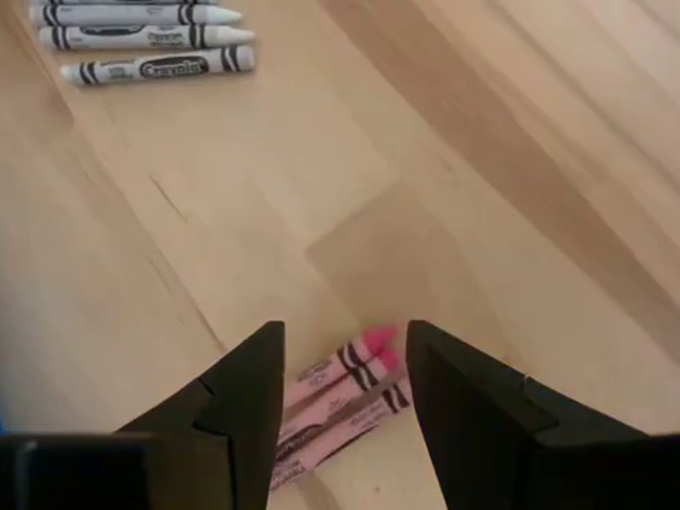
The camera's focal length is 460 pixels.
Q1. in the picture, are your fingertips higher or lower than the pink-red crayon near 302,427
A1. In the picture, the fingertips appear higher than the pink-red crayon near 302,427.

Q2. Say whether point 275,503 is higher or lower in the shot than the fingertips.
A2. Point 275,503 is lower in the shot.

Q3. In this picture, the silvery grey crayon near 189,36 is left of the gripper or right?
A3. Left, no doubt.

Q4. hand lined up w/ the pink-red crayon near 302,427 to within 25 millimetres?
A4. No

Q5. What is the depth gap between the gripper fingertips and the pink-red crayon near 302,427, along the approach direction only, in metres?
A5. Estimated 0.032 metres.

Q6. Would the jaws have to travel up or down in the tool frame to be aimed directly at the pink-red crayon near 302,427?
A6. Move down.

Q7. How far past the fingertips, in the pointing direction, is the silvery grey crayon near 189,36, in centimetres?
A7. The silvery grey crayon near 189,36: 10.5 centimetres.

